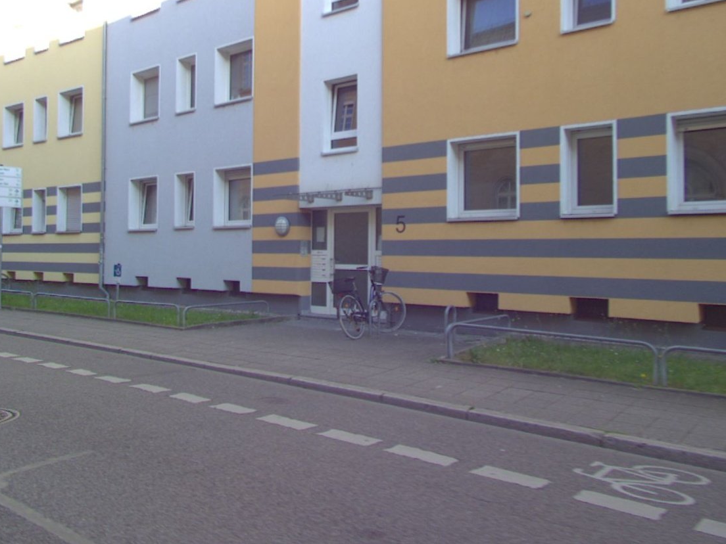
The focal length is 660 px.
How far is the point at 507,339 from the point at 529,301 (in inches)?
31.1

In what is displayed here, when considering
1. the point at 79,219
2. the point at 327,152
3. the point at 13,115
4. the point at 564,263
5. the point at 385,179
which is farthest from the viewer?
the point at 13,115

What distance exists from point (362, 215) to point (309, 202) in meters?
1.13

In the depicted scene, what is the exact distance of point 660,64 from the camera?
938cm

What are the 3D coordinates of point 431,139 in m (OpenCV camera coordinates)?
(1.16, -2.24, 11.45)

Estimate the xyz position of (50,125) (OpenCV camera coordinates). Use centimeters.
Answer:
(-940, -427, 1873)

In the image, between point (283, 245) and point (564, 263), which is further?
point (283, 245)

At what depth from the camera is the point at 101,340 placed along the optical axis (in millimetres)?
10542

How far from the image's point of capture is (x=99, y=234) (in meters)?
17.5

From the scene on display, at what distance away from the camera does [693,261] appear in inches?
365

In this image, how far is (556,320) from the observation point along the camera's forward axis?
10476 mm

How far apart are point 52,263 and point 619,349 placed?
15.9m

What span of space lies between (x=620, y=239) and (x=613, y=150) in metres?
1.36

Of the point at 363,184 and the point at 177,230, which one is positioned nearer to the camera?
the point at 363,184

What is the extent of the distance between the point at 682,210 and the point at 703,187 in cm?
56

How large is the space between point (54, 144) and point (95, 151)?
6.62 ft

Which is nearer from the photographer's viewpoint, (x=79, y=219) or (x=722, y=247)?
(x=722, y=247)

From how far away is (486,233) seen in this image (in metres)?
10.9

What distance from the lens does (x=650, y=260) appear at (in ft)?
31.3

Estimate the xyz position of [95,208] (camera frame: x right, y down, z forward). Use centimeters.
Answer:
(-746, -172, 1760)

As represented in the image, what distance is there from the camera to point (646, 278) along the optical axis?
960cm

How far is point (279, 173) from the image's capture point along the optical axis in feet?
44.4

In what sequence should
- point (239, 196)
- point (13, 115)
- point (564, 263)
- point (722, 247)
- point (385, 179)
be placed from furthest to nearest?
point (13, 115)
point (239, 196)
point (385, 179)
point (564, 263)
point (722, 247)
